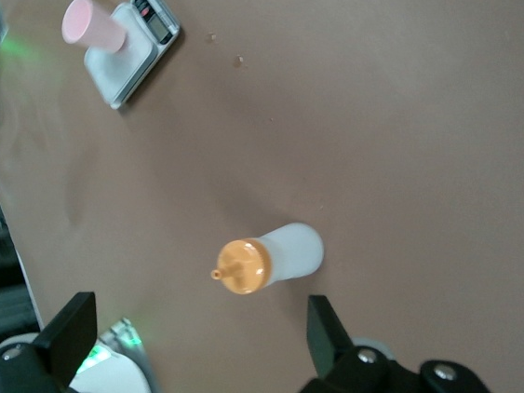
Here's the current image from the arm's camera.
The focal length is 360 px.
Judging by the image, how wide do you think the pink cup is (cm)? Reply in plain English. That'd be about 6.8 cm.
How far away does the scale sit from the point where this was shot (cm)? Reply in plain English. About 63.7 cm.
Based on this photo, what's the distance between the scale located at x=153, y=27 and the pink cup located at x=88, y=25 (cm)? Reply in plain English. Somewhere around 11.2 cm.
